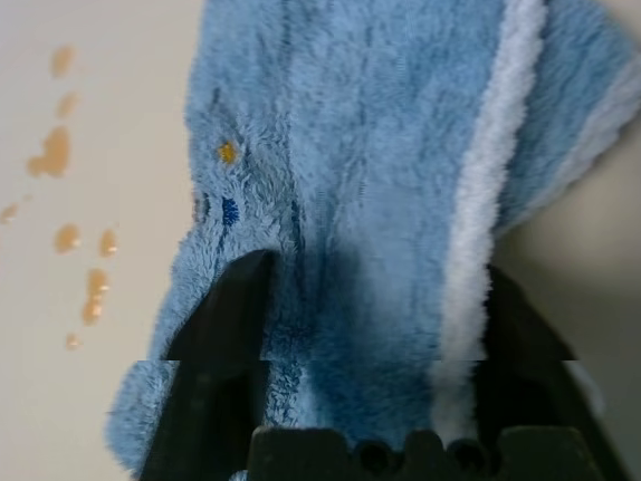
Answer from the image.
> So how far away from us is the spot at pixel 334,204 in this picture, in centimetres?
roughly 12.2cm
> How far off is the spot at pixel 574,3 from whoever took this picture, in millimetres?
roughly 102mm
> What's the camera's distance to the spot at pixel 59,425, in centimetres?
roughly 20.8cm
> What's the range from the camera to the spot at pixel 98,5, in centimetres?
roughly 20.8cm
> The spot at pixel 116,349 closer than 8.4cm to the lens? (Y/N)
N
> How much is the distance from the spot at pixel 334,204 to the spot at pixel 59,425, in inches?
roughly 7.1in
